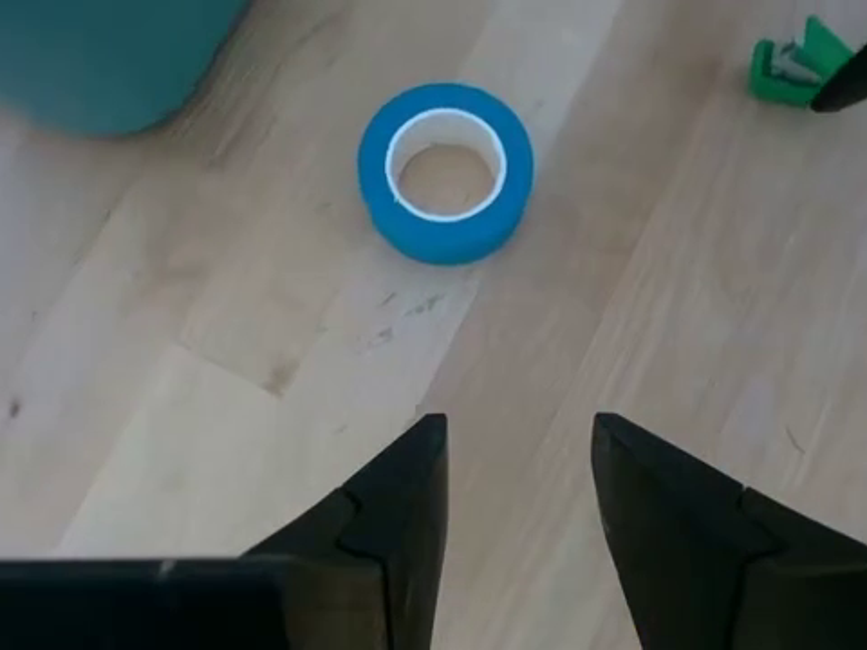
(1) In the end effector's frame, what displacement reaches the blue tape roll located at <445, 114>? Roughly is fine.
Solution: left 2 cm, then up 6 cm, then forward 13 cm
